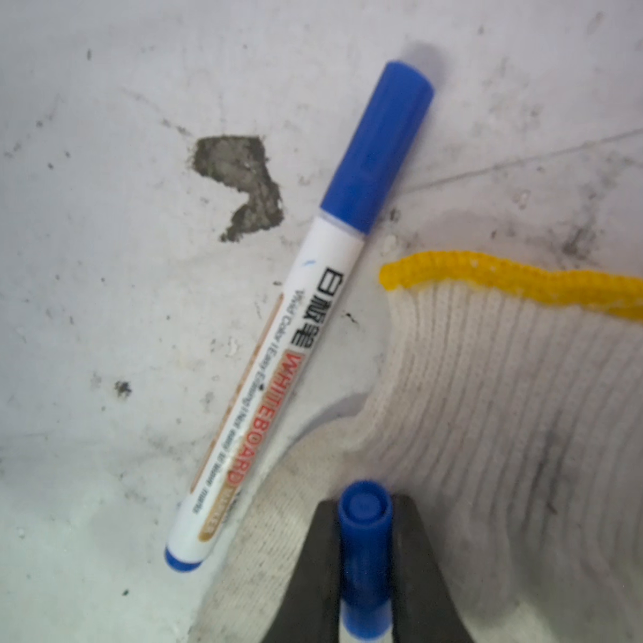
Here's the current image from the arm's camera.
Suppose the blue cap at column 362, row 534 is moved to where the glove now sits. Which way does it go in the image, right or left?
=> right
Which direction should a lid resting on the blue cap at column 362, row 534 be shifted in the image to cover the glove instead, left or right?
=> right
